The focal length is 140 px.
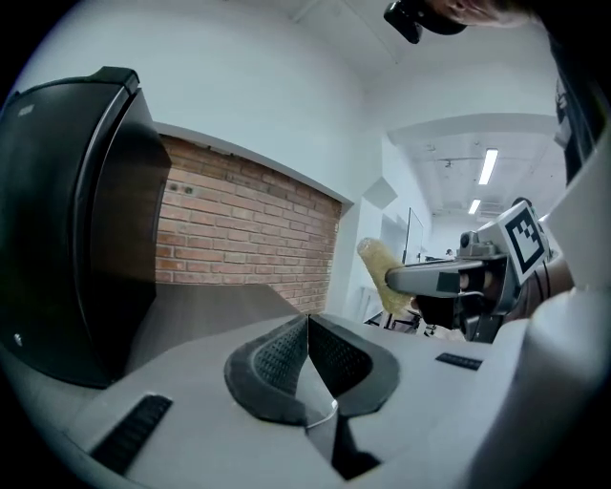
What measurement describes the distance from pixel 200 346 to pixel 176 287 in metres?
0.393

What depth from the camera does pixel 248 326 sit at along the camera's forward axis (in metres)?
0.406

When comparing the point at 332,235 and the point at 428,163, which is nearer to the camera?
the point at 332,235

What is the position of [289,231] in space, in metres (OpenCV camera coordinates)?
(-0.105, -0.070, 0.919)

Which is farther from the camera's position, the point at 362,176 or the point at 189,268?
the point at 362,176

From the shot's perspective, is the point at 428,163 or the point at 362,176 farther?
the point at 428,163

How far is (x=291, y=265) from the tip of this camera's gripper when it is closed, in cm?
85.5

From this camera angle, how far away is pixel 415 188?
247.4 cm

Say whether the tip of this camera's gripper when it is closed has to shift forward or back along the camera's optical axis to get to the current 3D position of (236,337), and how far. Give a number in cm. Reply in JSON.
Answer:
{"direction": "forward", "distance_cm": 22.5}

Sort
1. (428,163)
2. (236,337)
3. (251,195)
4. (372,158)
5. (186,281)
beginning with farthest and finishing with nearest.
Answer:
(428,163) → (372,158) → (251,195) → (186,281) → (236,337)

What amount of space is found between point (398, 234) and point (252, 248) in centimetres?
194.9

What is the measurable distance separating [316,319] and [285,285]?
0.880 metres

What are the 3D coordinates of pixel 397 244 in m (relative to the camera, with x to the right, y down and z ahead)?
(1.296, 0.036, 1.837)

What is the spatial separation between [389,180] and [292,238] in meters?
0.941

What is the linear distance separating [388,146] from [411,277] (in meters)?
1.394

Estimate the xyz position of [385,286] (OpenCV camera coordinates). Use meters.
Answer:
(0.094, 0.052, 0.154)

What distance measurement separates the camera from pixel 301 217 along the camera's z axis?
3.165ft

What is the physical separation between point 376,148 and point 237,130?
103.6 centimetres

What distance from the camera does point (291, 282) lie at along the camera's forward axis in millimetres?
963

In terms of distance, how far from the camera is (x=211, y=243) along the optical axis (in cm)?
63.5

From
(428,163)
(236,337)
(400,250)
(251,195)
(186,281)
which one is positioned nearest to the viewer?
(236,337)

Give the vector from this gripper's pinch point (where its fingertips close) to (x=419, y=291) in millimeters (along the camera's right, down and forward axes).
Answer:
(109, -2, 12)

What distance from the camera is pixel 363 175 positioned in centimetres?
107.3

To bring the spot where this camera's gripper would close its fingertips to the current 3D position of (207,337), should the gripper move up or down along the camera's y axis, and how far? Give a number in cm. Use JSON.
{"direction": "down", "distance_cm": 20.4}

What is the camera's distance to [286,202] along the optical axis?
0.881 m

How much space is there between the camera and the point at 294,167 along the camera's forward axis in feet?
2.392

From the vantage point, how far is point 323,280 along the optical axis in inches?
45.78
